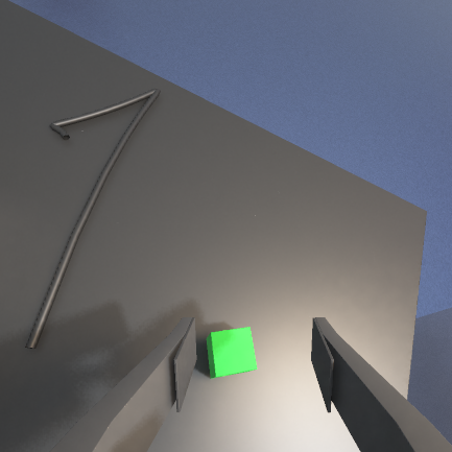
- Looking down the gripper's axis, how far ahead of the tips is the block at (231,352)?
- Close to 0.049m.
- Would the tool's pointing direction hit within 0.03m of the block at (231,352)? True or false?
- false
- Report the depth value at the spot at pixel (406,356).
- The spot at pixel (406,356) sits about 0.272m away.
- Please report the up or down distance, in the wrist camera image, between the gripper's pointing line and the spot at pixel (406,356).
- A correction of 0.078m down.
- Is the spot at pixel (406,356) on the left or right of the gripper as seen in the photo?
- Hmm, right.
